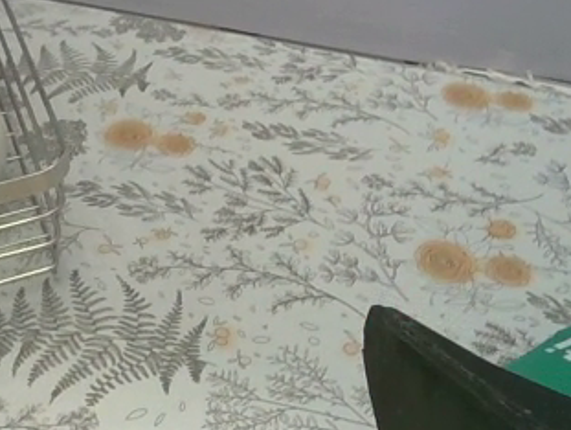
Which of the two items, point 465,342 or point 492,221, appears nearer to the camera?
point 465,342

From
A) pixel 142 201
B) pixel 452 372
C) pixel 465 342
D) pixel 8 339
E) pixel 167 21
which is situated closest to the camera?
pixel 452 372

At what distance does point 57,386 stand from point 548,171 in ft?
1.303

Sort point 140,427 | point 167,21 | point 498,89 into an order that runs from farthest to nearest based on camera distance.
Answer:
point 167,21 → point 498,89 → point 140,427

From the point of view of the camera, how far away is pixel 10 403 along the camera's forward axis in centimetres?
39.2

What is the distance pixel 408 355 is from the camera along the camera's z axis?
12.7cm

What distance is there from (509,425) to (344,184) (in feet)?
1.531

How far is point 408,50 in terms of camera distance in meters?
0.717

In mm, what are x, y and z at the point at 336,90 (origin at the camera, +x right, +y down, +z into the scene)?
(42, -107, 643)

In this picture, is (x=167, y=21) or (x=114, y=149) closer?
(x=114, y=149)

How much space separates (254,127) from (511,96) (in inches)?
8.90

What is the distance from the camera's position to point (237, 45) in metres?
0.688

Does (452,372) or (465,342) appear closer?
(452,372)

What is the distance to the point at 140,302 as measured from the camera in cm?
45.5

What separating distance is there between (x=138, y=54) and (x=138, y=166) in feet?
0.527

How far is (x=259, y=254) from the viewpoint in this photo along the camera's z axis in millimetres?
495

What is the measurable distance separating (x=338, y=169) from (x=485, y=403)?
47.3cm

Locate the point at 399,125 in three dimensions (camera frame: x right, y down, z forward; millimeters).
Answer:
(90, -72, 613)

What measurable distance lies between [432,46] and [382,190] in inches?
8.58

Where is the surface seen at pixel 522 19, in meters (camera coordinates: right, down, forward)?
(0.203, -0.170, 0.671)

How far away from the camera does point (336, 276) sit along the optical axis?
0.488m

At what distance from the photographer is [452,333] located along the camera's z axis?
1.518 feet

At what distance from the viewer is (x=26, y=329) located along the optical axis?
430 mm
